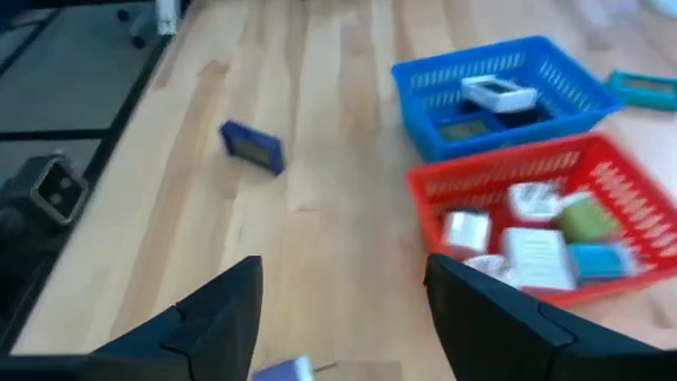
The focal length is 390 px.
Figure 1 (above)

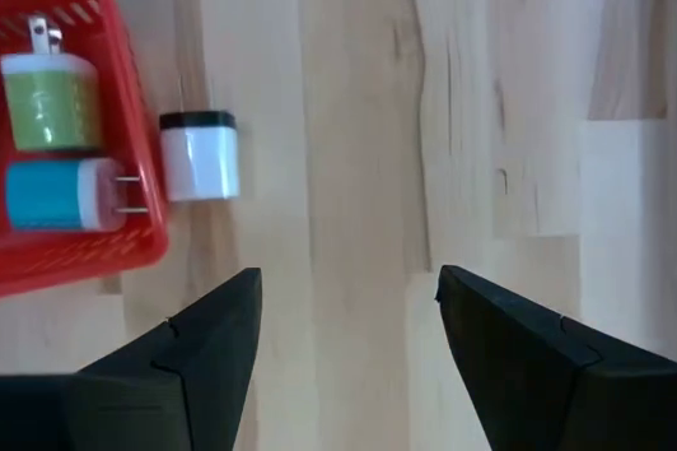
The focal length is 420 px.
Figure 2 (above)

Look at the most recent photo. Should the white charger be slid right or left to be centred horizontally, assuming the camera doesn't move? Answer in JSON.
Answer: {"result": "right"}
